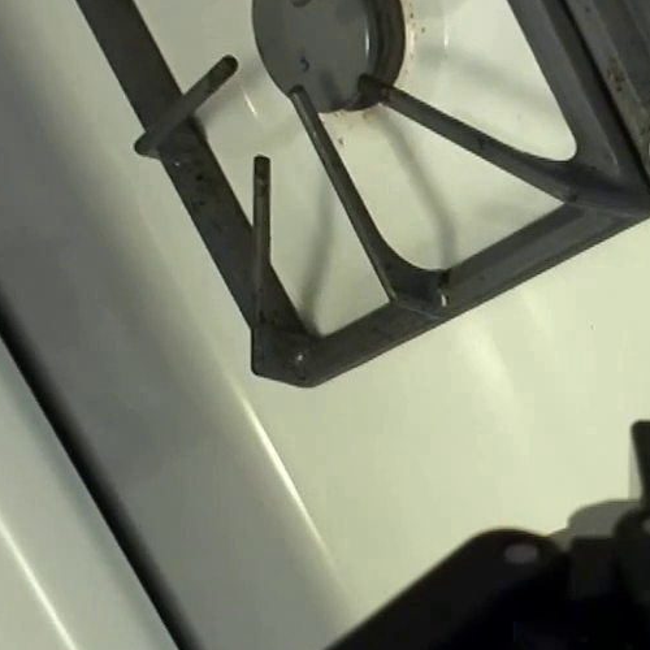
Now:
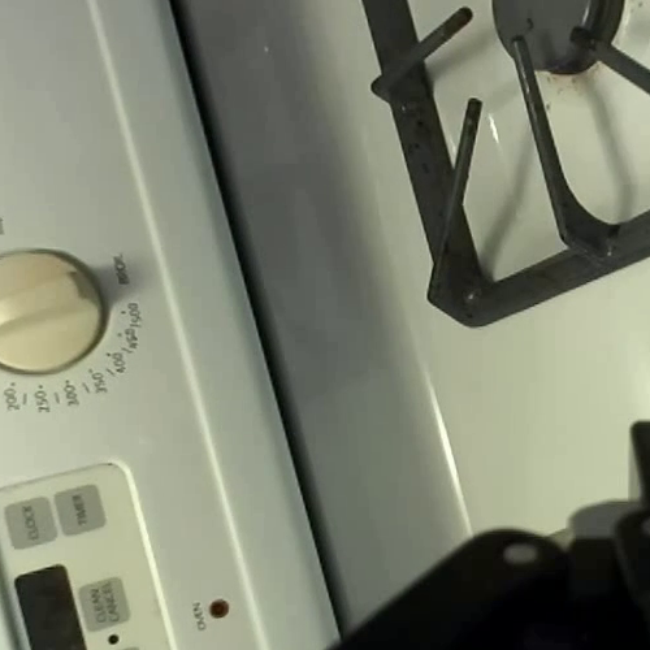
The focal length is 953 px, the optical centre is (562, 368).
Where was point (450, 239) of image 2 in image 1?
[264, 307]
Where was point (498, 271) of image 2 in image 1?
[323, 324]
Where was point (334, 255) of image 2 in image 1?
[133, 333]
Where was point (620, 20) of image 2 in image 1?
[404, 49]
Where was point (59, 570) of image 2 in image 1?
out of view
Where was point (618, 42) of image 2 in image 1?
[407, 76]
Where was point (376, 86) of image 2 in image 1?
[141, 146]
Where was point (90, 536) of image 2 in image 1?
out of view
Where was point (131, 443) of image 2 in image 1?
out of view
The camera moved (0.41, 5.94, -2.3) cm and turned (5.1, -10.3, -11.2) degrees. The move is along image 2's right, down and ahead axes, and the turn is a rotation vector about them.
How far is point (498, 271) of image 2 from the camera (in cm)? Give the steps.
Same point in image 1: (323, 324)
Lens distortion: small
With the camera's turn undone = (323, 324) rotated by (-5.1, 10.3, 11.2) degrees = (503, 381)
Disparity in y = 381 − 271 = 110 px
Pixels from centre = 381 − 368 = 13 px
Depth = (focal length × move down − pixels from centre × move ahead) / disparity = (953 × 5.94 − 13 × (-2.3)) / 110 = (5660.82 − (-29.9)) / 110 = 5690.72 / 110 = 51.7 cm
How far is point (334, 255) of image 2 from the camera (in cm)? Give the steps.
Same point in image 1: (133, 333)
Lens distortion: small
With the camera's turn undone = (133, 333) rotated by (-5.1, 10.3, 11.2) degrees = (331, 356)
Disparity in y = 356 − 255 = 101 px
Pixels from centre = 356 − 368 = -12 px
Depth = (focal length × move down − pixels from centre × move ahead) / disparity = (953 × 5.94 − (-12) × (-2.3)) / 101 = (5660.82 − 27.6) / 101 = 5633.22 / 101 = 55.8 cm
